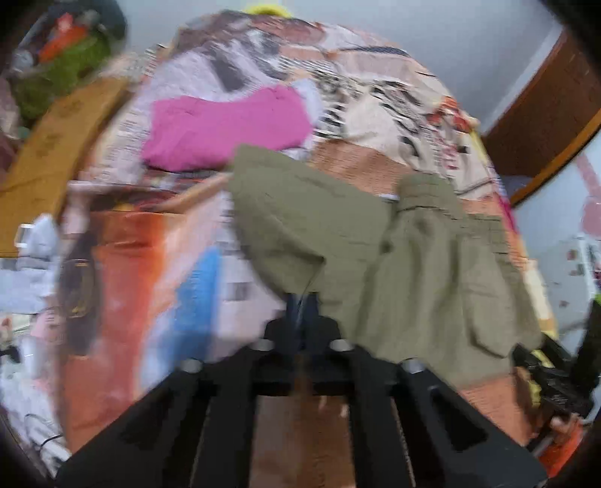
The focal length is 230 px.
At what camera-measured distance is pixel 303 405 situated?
4.43 inches

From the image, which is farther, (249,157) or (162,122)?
(162,122)

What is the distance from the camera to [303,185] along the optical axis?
177 millimetres

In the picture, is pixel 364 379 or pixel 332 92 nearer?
pixel 364 379

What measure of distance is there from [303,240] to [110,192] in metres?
0.223

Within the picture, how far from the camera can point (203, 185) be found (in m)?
0.239

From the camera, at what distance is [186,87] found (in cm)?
32.6

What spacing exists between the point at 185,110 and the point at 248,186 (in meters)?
0.267

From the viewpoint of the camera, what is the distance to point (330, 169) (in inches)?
10.25

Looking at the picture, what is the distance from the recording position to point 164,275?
0.199m

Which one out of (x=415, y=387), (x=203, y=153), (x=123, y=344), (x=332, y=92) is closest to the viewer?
(x=415, y=387)

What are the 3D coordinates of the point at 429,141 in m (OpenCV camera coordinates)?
(0.221, -0.176, 0.329)

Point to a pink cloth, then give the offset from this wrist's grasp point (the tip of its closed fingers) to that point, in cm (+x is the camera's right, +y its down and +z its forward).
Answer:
[225,128], offset (-11.2, -20.2, 16.3)

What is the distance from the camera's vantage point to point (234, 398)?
54mm

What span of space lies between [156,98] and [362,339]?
1.580 feet

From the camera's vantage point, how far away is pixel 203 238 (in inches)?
8.78

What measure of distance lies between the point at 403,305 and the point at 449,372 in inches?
2.29

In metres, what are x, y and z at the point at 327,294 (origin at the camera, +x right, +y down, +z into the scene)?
(0.016, 0.032, 0.139)
